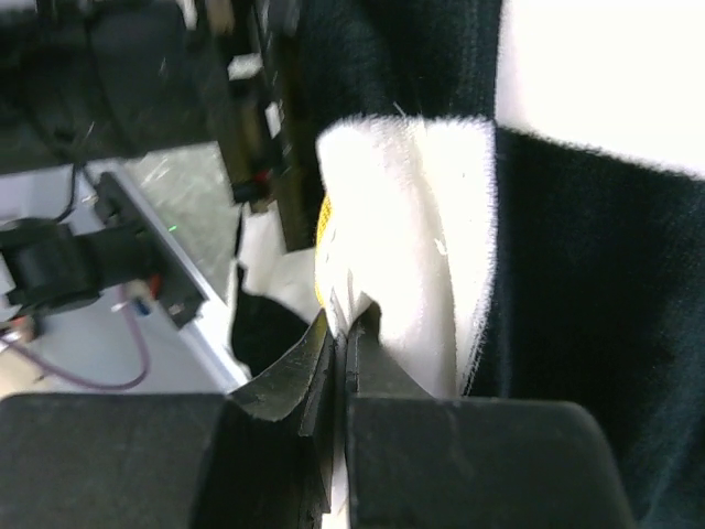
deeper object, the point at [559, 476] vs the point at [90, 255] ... point at [90, 255]
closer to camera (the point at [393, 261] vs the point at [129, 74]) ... point at [393, 261]
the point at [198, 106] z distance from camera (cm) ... 15.8
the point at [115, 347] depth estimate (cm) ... 61.9
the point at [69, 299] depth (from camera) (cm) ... 40.3
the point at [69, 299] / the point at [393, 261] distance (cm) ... 40.1
